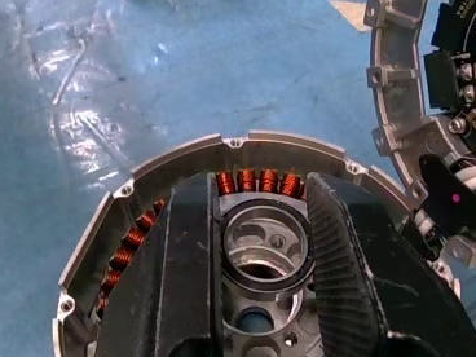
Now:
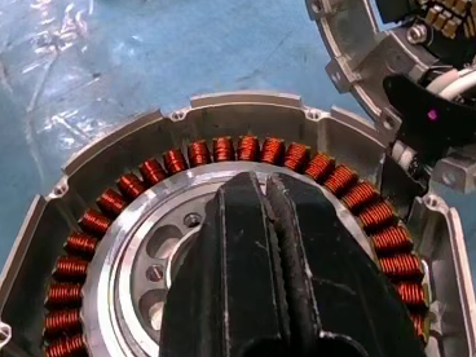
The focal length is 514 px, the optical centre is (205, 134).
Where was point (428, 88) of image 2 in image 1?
[457, 175]
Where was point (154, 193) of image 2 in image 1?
hidden
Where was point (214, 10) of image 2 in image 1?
[244, 35]
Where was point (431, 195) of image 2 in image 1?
[440, 262]
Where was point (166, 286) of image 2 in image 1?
hidden
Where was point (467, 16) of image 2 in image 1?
out of view
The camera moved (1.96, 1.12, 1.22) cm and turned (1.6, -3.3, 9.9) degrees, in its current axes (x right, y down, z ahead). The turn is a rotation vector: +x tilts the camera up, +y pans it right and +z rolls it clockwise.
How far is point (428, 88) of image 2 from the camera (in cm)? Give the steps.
In image 1: (457, 175)
Lens distortion: small
With the camera's turn undone = (457, 175) rotated by (-1.6, 3.3, -9.9) degrees = (500, 143)
Parallax in x = 500 - 428 = 72 px
Pixels from centre = 500 - 205 = 295 px
Depth = (focal length · move right - pixels from centre · move ahead) / parallax = (514 · 1.96 - 295 · 1.22) / 72 = (1007.44 - 359.9) / 72 = 647.54 / 72 = 9.0 cm
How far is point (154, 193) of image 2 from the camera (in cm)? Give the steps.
In image 1: hidden, so can't triangulate
Depth ≈ 11.7 cm
